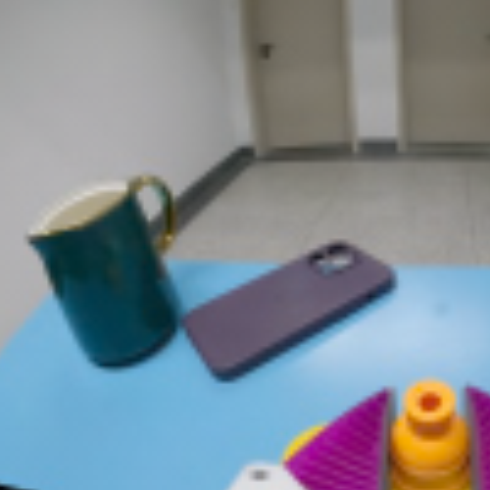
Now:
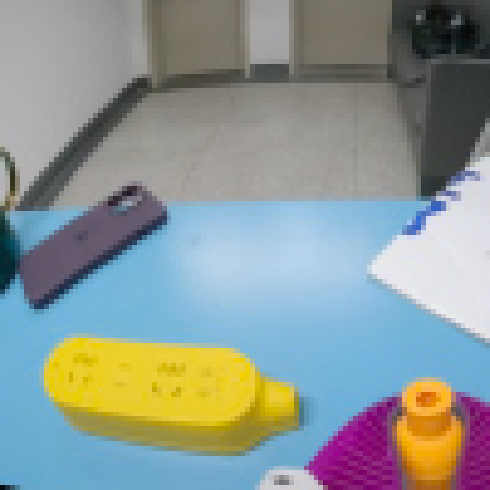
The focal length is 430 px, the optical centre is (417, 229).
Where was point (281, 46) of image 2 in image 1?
[390, 122]
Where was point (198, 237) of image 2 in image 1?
[442, 305]
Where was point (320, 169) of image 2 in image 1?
[440, 245]
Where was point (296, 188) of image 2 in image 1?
[417, 264]
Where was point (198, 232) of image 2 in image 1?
[440, 300]
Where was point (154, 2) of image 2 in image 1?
[255, 71]
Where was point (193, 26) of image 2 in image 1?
[298, 99]
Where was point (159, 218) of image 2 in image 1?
[386, 280]
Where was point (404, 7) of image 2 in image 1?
out of view
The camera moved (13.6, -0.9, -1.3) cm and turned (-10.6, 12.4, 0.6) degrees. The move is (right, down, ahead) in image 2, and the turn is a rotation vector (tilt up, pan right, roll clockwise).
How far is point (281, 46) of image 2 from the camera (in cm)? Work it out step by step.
In image 1: (390, 122)
Lens distortion: too large to triangulate
Depth by eye ≈ 301.3 cm
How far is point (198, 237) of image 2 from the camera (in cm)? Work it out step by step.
In image 1: (442, 305)
Lens distortion: too large to triangulate
Depth by eye ≈ 33.2 cm
